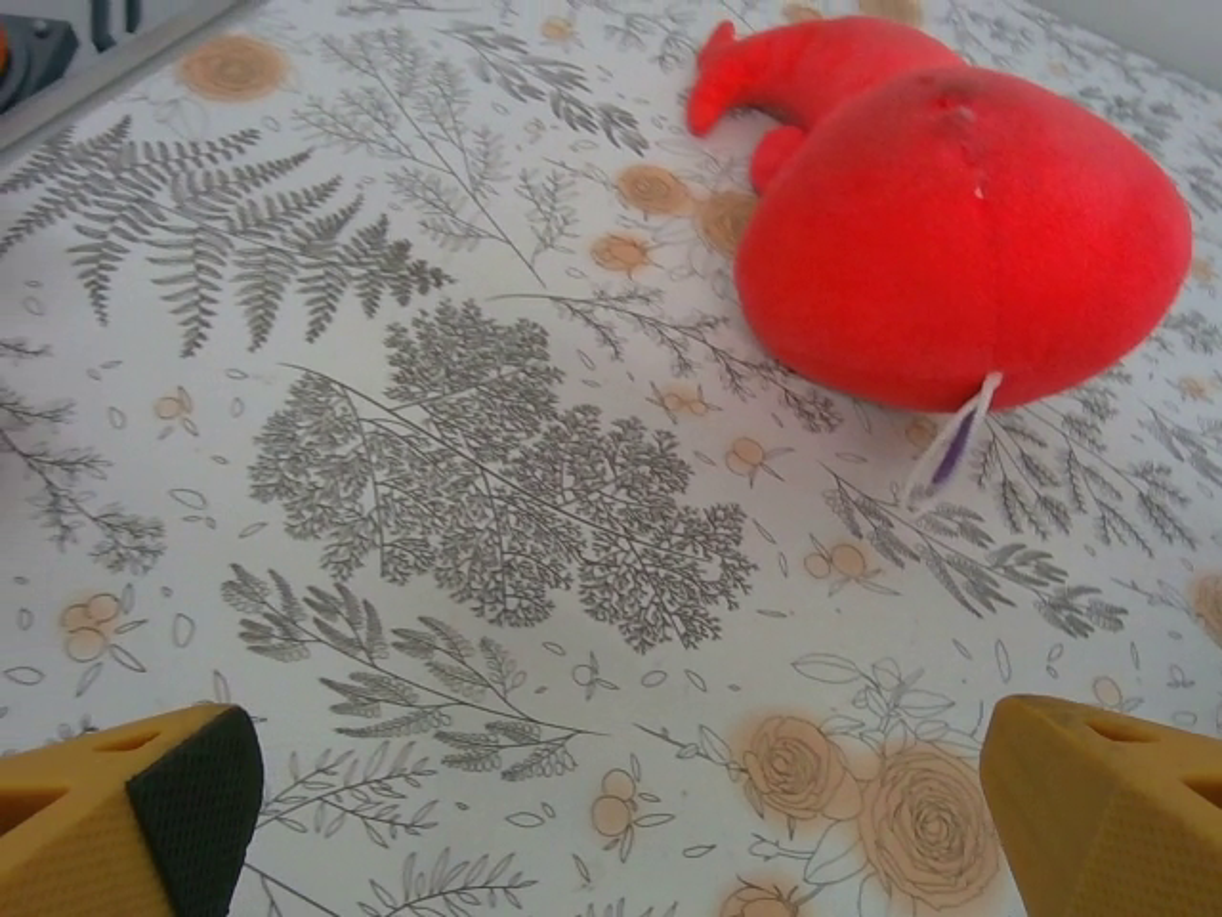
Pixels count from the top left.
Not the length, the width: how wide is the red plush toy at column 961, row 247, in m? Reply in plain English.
The width of the red plush toy at column 961, row 247 is 0.101 metres.
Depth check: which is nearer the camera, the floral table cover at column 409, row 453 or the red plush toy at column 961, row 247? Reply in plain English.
In this photo, of the floral table cover at column 409, row 453 and the red plush toy at column 961, row 247, the one closer to the camera is the red plush toy.
